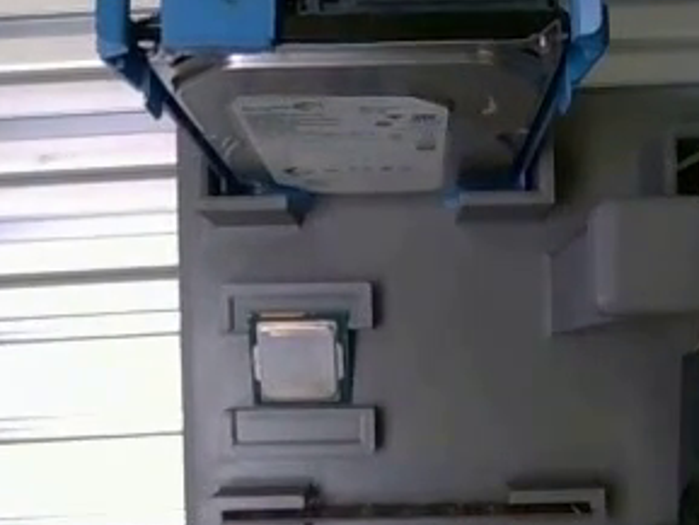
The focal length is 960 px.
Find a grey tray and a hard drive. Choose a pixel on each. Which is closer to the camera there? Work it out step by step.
Grey tray: at (438, 368), depth ≈ 36.8 cm
Hard drive: at (344, 127), depth ≈ 27.2 cm
Comparison: 27.2 < 36.8
Answer: hard drive
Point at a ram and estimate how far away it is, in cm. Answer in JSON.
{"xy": [405, 506], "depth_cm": 36.6}
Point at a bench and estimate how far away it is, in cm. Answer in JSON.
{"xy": [30, 6], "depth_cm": 37.4}
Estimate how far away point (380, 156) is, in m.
0.31
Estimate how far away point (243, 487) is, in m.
0.36
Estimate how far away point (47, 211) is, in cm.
37.4
